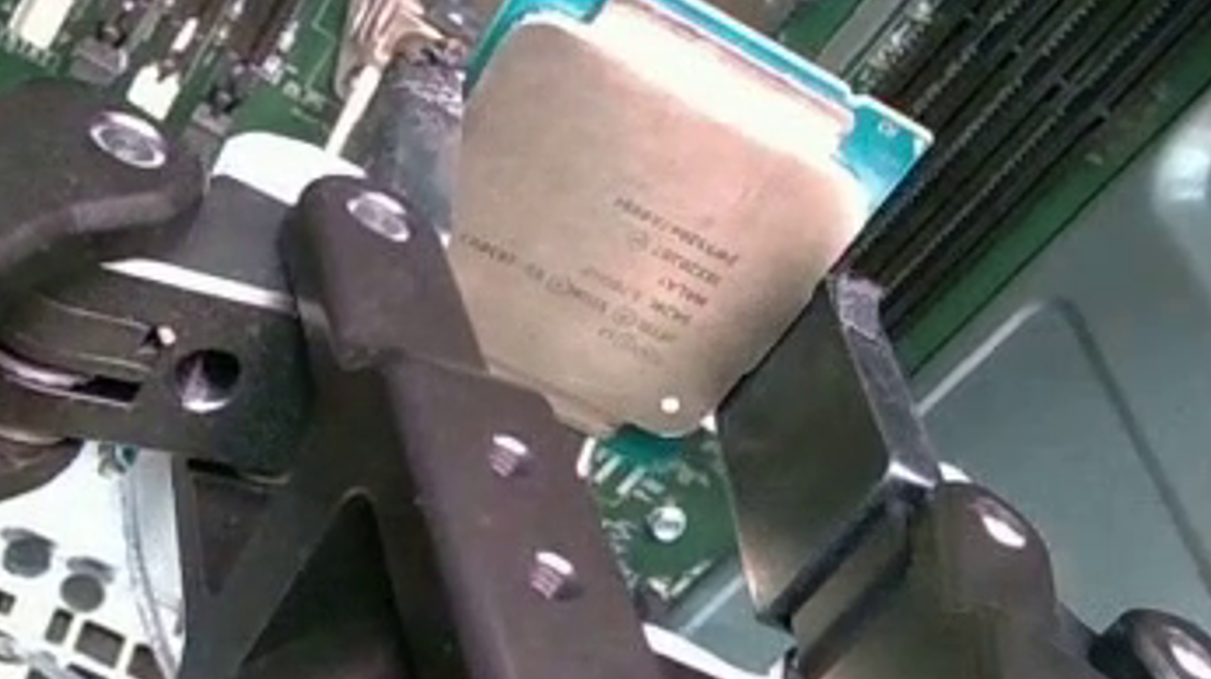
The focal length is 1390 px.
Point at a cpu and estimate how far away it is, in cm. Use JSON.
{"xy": [663, 225], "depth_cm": 14.6}
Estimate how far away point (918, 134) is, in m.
0.147
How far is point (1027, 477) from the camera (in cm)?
23.0
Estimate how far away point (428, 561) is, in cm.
7.7
